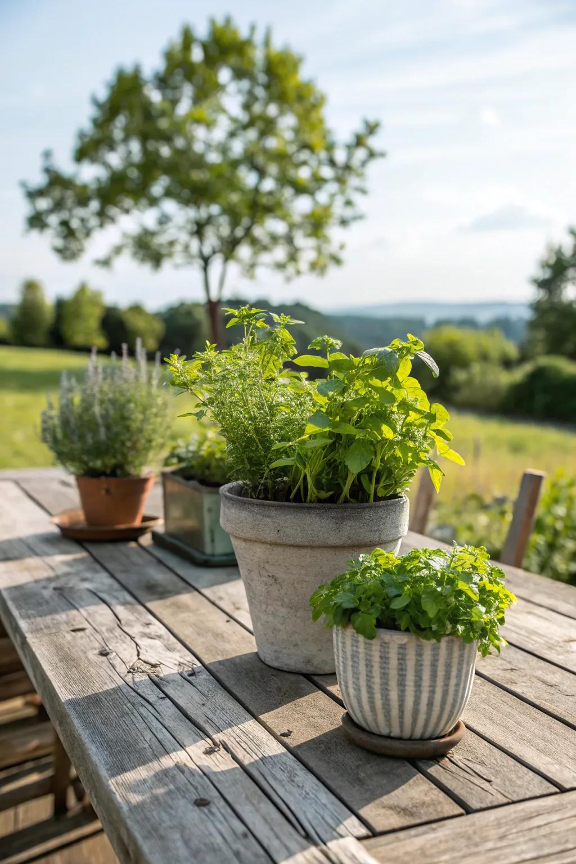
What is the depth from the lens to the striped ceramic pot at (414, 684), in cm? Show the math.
Edge pixels: (336, 678), (474, 678)
Actual size across the view ~ 21.2 cm
Size in the image = 474 - 336 = 138 px
Focal length ~ 750 px
Distance from the camera = focal length * actual size / size in the image = 750 * 21.2 / 138 = 115.2 cm
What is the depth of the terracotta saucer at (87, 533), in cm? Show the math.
Edge pixels: (53, 520), (156, 528)
Actual size across the view ~ 34.6 cm
Size in the image = sqrt((156 - 53)**2 + (528 - 520)**2) = 103 px
Distance from the camera = focal length * actual size / size in the image = 750 * 34.6 / 103 = 251.9 cm
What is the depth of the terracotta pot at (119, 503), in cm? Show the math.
Edge pixels: (75, 480), (154, 480)
Actual size across the view ~ 26.0 cm
Size in the image = 154 - 75 = 79 px
Distance from the camera = focal length * actual size / size in the image = 750 * 26.0 / 79 = 246.8 cm
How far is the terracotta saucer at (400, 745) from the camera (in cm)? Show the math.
Edge pixels: (341, 726), (463, 735)
Actual size across the view ~ 19.1 cm
Size in the image = sqrt((463 - 341)**2 + (735 - 726)**2) = 122 px
Distance from the camera = focal length * actual size / size in the image = 750 * 19.1 / 122 = 117.4 cm
